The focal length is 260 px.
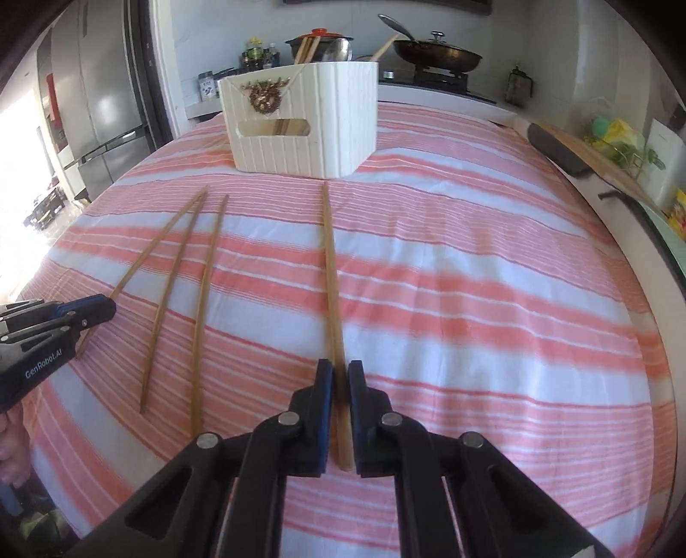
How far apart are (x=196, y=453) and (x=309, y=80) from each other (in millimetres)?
259

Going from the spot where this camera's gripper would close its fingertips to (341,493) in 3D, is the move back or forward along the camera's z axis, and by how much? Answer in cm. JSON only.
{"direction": "back", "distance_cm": 3.9}

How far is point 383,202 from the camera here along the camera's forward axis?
0.222 meters

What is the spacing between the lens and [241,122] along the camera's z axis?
0.231 m

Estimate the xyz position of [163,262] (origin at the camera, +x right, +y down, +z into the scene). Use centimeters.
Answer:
(-14.8, -2.9, 18.6)

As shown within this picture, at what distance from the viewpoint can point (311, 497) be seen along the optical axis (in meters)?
0.089

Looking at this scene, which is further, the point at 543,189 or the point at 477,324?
the point at 543,189

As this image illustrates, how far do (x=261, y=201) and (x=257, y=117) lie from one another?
96 millimetres

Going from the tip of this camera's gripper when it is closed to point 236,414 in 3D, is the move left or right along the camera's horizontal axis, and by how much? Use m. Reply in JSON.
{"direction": "left", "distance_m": 0.051}

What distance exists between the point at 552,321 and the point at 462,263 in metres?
0.080

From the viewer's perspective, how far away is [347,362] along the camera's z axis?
131mm

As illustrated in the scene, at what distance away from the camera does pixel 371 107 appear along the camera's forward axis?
24.2cm

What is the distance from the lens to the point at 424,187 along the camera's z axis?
0.239 m

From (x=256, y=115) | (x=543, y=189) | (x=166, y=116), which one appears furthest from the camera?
(x=166, y=116)

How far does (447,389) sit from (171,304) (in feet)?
0.592

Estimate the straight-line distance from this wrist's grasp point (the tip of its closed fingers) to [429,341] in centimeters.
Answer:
5.1

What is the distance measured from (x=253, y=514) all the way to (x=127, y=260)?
0.258 meters

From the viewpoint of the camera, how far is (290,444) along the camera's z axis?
0.067m

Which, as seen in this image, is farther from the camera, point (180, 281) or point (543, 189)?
point (543, 189)

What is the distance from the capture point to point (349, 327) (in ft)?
0.476

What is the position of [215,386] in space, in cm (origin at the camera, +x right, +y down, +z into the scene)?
(-6.5, 4.7, 12.3)

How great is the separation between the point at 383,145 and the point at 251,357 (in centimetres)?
31.9

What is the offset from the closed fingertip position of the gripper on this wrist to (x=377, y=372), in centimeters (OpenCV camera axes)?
(1.8, 0.2, -0.1)

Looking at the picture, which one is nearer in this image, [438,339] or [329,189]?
[438,339]

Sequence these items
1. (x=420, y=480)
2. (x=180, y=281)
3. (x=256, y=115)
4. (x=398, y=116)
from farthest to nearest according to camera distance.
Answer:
(x=398, y=116) > (x=256, y=115) > (x=180, y=281) > (x=420, y=480)

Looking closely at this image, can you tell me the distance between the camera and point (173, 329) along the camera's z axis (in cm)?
14.5

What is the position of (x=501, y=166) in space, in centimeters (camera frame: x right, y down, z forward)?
(23.3, -18.6, 29.0)
